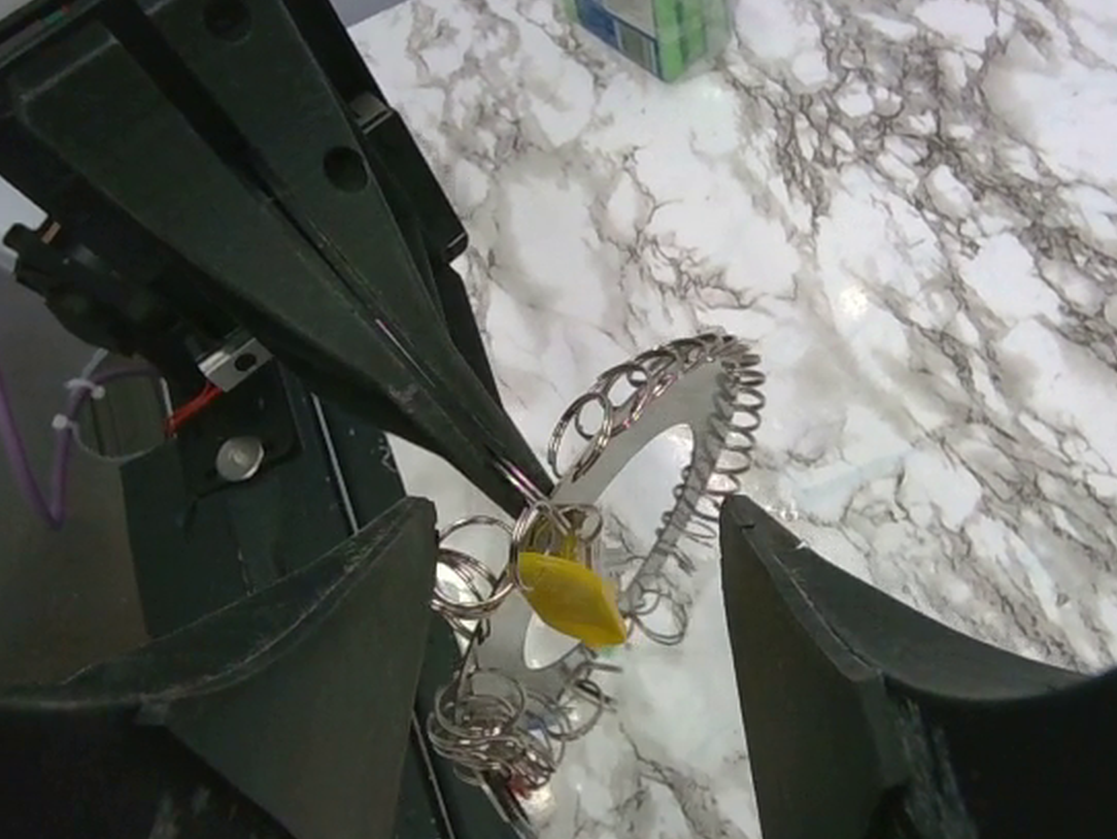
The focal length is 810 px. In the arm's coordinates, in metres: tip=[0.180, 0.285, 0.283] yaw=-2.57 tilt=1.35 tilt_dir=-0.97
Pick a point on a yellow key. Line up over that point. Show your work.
Yellow key: at (571, 598)
Spot straight below the gripper: (611, 579)
Gap right in the image ≈ -0.009 m
Gap up in the image ≈ -0.005 m
Image right, in the arm's axes = (cos(yaw), sin(yaw)) = (cos(-2.57), sin(-2.57)) = (-0.841, -0.541)
Image up, in the arm's axes = (-sin(yaw), cos(yaw)) = (0.541, -0.841)
Move = gap right × image right + gap up × image up = -0.009 × (-0.841, -0.541) + (-0.005) × (0.541, -0.841) = (0.005, 0.009) m
Goal = tip + move = (0.180, 0.285) + (0.005, 0.009) = (0.185, 0.294) m
Length of the move = √(0.005² + 0.009²) = 0.010 m
Lined up already (within 0.02 m)? 0.010 < 0.02, so yes
